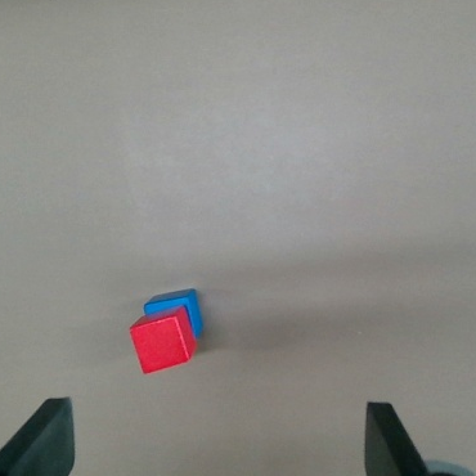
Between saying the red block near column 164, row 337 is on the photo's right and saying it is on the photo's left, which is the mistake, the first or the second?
The first
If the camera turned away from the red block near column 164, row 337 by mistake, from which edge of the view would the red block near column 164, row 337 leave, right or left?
Left
